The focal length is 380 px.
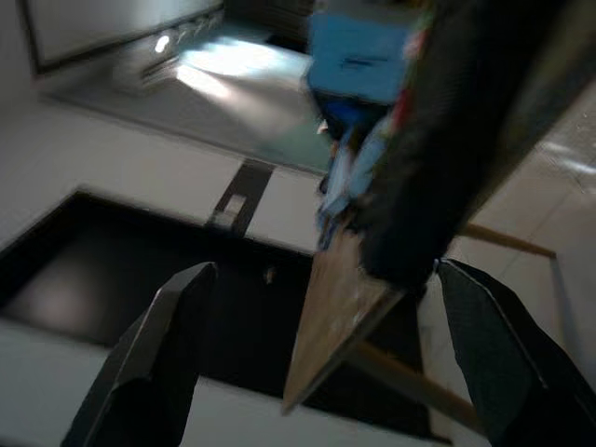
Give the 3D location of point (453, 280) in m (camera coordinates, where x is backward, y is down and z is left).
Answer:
(-0.102, 0.017, -0.042)

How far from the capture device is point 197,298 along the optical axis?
9.3 centimetres

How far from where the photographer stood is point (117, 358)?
0.229ft

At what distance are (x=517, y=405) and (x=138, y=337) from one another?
73 mm

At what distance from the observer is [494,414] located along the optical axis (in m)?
0.077

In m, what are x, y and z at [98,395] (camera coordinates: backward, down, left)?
(-0.064, 0.030, 0.034)

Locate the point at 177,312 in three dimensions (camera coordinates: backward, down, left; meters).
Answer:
(-0.080, 0.020, 0.026)

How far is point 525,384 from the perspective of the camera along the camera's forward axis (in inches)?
2.73

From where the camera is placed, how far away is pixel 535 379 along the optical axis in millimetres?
67

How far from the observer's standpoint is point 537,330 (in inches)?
3.00

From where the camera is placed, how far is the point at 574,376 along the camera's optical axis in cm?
6.7

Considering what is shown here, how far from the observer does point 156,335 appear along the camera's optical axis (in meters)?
0.073

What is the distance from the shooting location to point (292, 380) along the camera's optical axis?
75.8 centimetres
